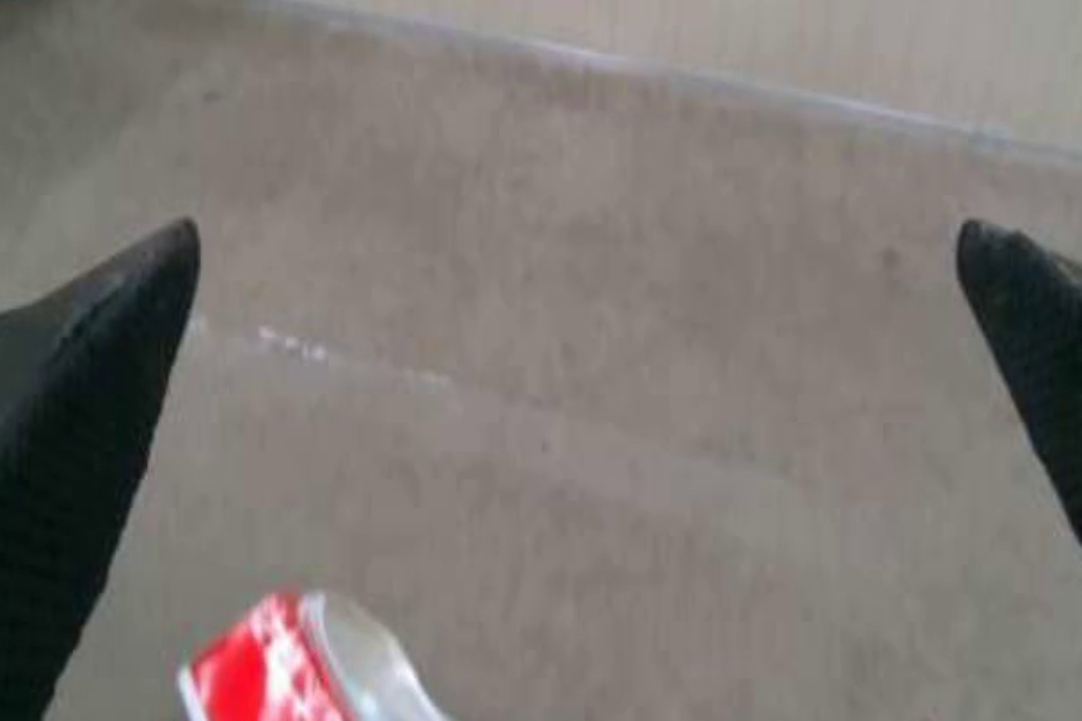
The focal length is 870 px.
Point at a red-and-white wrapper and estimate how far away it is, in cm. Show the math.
Location: (313, 711)
Edges: (182, 698), (429, 698)
Size in pixels = 429 - 182 = 247 px
Physical size ≈ 12.2 cm
Depth = focal length * physical size / size in pixels = 870 * 12.2 / 247 = 43.0 cm
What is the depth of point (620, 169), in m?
0.812
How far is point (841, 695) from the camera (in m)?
0.452
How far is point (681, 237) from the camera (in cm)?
74.3
